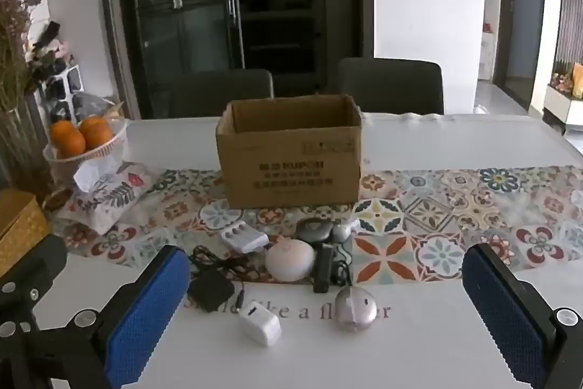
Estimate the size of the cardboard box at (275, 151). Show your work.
Physical size ≈ 22.3 cm
Endpoints: (218, 154), (360, 148)
Apparent size = √((360 - 218)² + (154 - 148)²) = 142 px
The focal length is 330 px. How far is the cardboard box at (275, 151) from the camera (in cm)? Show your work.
Depth = focal length · physical size / apparent size = 330 · 22.3 / 142 = 51.8 cm
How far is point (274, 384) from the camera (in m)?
0.297
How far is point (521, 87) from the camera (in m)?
3.261
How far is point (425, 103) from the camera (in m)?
1.057
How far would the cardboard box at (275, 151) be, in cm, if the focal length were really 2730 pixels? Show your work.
Depth = focal length · physical size / apparent size = 2730 · 22.3 / 142 = 428.7 cm
